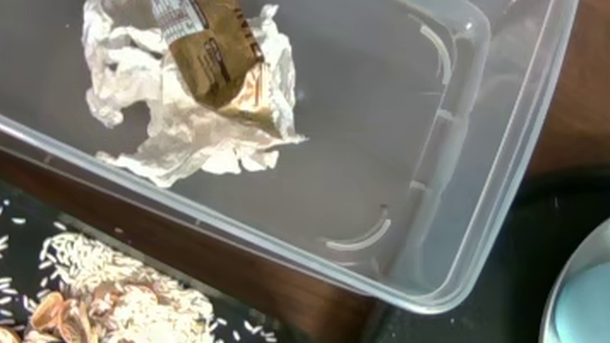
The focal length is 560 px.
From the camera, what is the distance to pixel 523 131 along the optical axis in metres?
0.229

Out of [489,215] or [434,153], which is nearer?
[489,215]

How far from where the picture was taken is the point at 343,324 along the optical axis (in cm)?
30.9

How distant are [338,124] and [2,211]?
183 mm

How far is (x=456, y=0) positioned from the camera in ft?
1.111

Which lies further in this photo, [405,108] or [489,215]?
[405,108]

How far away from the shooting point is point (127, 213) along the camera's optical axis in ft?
1.014

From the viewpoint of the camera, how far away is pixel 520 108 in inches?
9.51

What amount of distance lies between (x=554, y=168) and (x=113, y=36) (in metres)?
0.264

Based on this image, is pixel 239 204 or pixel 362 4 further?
pixel 362 4

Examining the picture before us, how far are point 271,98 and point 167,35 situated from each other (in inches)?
2.33

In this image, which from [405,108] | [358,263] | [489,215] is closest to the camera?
[489,215]

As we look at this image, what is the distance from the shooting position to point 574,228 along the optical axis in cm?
32.7

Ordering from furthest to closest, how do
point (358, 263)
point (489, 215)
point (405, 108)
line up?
point (405, 108)
point (358, 263)
point (489, 215)

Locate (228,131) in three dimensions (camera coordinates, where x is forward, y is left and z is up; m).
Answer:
(0.272, 0.036, 0.019)

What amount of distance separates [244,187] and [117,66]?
9.0 cm

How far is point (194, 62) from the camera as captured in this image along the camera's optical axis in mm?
273

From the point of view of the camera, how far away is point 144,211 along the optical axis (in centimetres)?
31.0

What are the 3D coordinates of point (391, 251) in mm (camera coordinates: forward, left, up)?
(312, -49, -45)

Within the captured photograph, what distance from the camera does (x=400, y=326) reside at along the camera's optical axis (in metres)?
0.307

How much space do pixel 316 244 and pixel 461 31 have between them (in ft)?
0.528

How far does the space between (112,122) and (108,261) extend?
7.4cm

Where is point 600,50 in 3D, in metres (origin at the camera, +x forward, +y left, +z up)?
(0.357, -0.199, 0.081)
